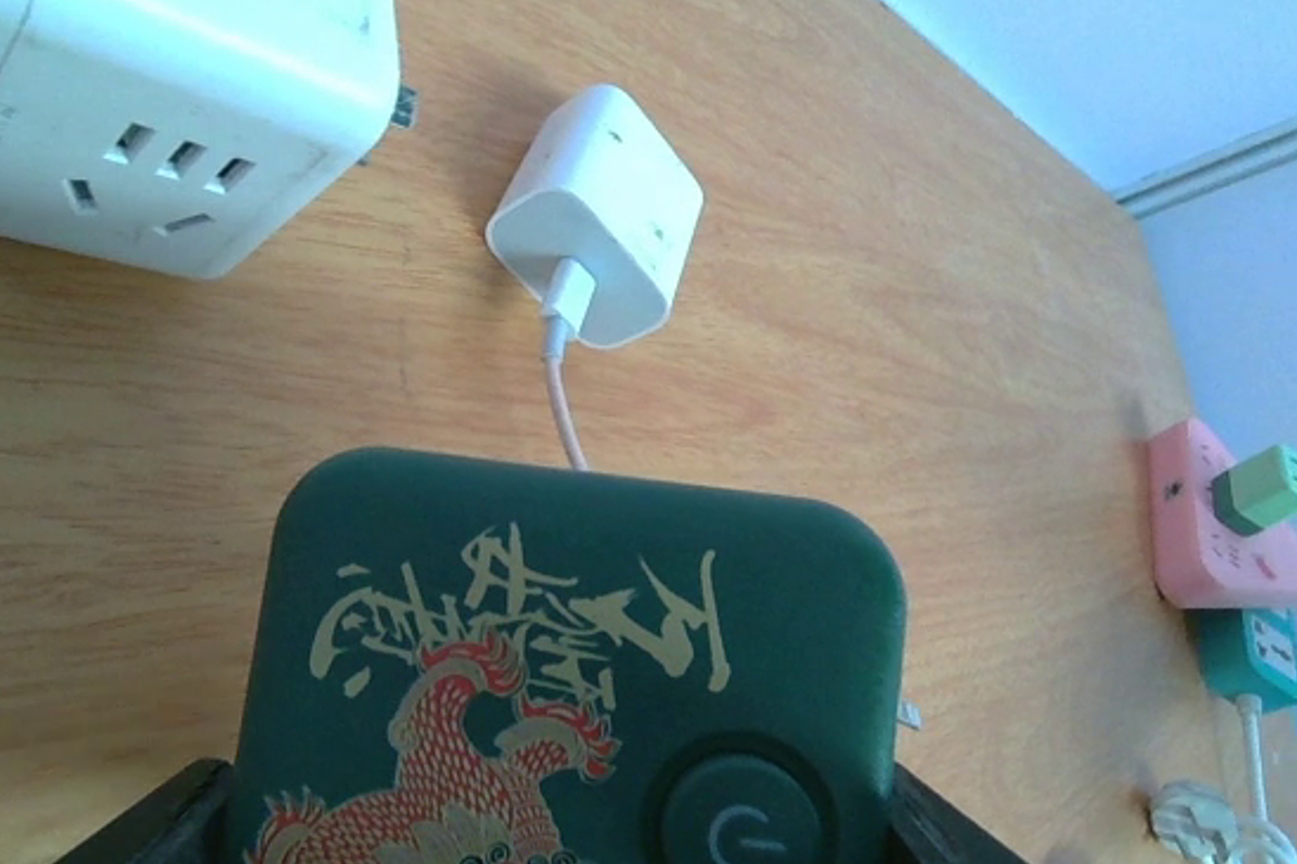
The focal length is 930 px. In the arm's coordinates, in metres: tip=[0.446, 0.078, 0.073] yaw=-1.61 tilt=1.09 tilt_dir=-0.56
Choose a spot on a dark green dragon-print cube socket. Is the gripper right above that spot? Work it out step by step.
Dark green dragon-print cube socket: pixel (559, 796)
Going straight down, the gripper lands at: (540, 811)
Gap right in the image ≈ -0.011 m (measured in the arm's xy plane; from this camera angle, the point appears right of the landing spot)
Gap up in the image ≈ 0.000 m
Image right, in the arm's axes = (cos(yaw), sin(yaw)) = (cos(-1.61), sin(-1.61)) = (-0.039, -0.999)
Image up, in the arm's axes = (-sin(yaw), cos(yaw)) = (0.999, -0.039)
Move = gap right * image right + gap up * image up = -0.011 * (-0.039, -0.999) + 0.000 * (0.999, -0.039) = (0.000, 0.011) m
Goal = tip + move = (0.446, 0.078) + (0.000, 0.011) = (0.446, 0.089) m
Length of the move = sqrt(0.000^2 + 0.011^2) = 0.011 m
Lined up (within 0.02 m)? 0.011 < 0.02, so yes
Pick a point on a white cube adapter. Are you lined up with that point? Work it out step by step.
White cube adapter: pixel (133, 93)
Going straight down, the gripper lands at: (540, 811)
Gap right in the image ≈ -0.052 m
Gap up in the image ≈ 0.072 m
Image right, in the arm's axes = (cos(yaw), sin(yaw)) = (cos(-1.61), sin(-1.61)) = (-0.039, -0.999)
Image up, in the arm's axes = (-sin(yaw), cos(yaw)) = (0.999, -0.039)
Move = gap right * image right + gap up * image up = -0.052 * (-0.039, -0.999) + 0.072 * (0.999, -0.039) = (0.074, 0.049) m
Goal = tip + move = (0.446, 0.078) + (0.074, 0.049) = (0.520, 0.127) m
Length of the move = sqrt(0.074^2 + 0.049^2) = 0.089 m
Lined up (within 0.02 m)? 0.089 >= 0.02, so no
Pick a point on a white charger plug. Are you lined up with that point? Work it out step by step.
White charger plug: pixel (597, 216)
Going straight down, the gripper lands at: (540, 811)
Gap right in the image ≈ 0.041 m
Gap up in the image ≈ 0.120 m
Image right, in the arm's axes = (cos(yaw), sin(yaw)) = (cos(-1.61), sin(-1.61)) = (-0.039, -0.999)
Image up, in the arm's axes = (-sin(yaw), cos(yaw)) = (0.999, -0.039)
Move = gap right * image right + gap up * image up = 0.041 * (-0.039, -0.999) + 0.120 * (0.999, -0.039) = (0.118, -0.046) m
Goal = tip + move = (0.446, 0.078) + (0.118, -0.046) = (0.564, 0.032) m
Length of the move = sqrt(0.118^2 + (-0.046)^2) = 0.127 m
Lined up (within 0.02 m)? 0.127 >= 0.02, so no
